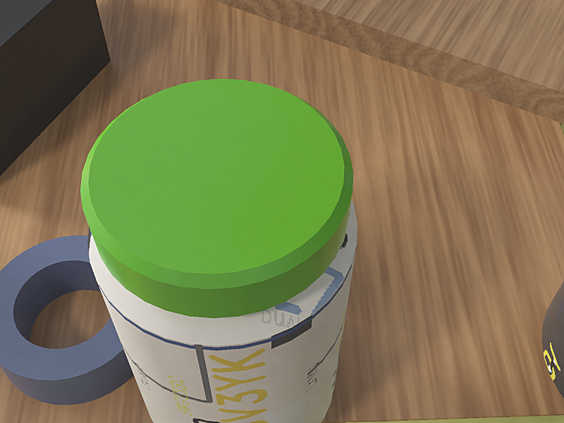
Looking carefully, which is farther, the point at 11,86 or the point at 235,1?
the point at 235,1

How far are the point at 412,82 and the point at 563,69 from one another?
6.3 cm

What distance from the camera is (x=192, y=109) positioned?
153 millimetres

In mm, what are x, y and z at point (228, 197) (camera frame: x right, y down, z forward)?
(-11, -3, 139)

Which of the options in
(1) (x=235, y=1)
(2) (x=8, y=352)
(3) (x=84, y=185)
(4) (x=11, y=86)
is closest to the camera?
(3) (x=84, y=185)

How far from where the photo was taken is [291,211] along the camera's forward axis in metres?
0.137

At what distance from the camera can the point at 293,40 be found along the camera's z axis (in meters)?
0.329

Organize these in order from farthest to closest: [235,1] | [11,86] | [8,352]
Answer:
[235,1]
[11,86]
[8,352]

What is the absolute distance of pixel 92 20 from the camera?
296 millimetres

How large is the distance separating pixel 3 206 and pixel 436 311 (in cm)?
16.6

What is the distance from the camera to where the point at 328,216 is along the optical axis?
13.6cm

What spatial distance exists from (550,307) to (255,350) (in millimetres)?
126

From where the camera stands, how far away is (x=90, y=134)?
293mm

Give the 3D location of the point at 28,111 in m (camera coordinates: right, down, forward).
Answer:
(-0.101, -0.040, 0.280)

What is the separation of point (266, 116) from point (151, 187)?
30 millimetres

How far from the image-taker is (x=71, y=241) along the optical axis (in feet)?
0.777

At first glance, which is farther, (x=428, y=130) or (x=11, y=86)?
(x=428, y=130)

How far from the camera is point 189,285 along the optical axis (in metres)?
0.128

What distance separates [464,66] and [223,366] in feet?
0.658

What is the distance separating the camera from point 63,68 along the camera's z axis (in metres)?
0.290

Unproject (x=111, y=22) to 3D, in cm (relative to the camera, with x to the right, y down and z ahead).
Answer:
(-8.2, -9.1, 33.7)

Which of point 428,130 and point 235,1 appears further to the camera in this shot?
point 235,1

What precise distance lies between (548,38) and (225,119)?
209mm
